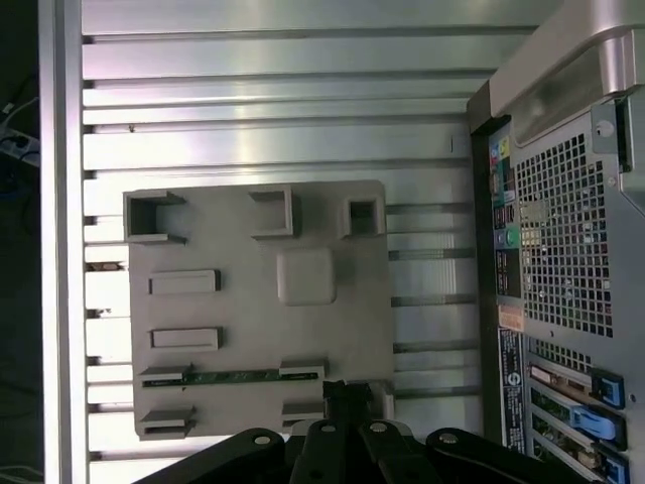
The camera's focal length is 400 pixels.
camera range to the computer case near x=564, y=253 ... 24 cm
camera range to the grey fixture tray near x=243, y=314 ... 33 cm
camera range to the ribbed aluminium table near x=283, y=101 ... 35 cm
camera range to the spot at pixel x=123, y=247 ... 34 cm
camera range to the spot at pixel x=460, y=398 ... 34 cm
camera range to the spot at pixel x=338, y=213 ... 34 cm
